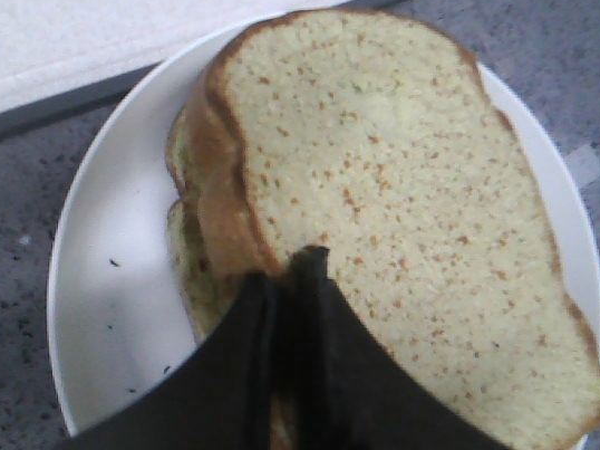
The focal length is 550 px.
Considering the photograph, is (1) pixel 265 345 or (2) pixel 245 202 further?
(2) pixel 245 202

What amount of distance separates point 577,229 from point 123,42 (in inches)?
6.68

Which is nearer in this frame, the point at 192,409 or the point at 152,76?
the point at 192,409

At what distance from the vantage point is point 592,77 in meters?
0.245

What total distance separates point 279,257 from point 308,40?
0.057 meters

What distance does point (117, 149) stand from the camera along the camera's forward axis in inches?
6.02

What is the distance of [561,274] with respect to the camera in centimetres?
17.0

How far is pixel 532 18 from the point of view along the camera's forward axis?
23.9cm

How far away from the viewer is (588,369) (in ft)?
0.547

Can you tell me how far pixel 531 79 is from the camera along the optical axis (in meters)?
0.233

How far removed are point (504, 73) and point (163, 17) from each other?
0.141 metres

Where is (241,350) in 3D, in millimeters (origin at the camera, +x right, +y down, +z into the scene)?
(-9, 20, 88)

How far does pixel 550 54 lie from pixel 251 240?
18.4cm

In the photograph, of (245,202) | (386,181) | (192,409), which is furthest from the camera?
(386,181)

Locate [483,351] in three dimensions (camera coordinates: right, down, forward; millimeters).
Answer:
(51, 35, 155)

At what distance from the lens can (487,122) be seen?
6.54 inches

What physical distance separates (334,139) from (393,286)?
0.041 m

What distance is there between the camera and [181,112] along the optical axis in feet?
0.516

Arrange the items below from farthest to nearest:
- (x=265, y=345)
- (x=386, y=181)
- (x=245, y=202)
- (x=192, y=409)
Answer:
(x=386, y=181) > (x=245, y=202) > (x=265, y=345) > (x=192, y=409)

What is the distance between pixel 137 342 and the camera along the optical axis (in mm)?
160

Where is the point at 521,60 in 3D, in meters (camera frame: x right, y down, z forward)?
(0.095, -0.070, 0.233)

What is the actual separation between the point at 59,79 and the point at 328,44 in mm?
81
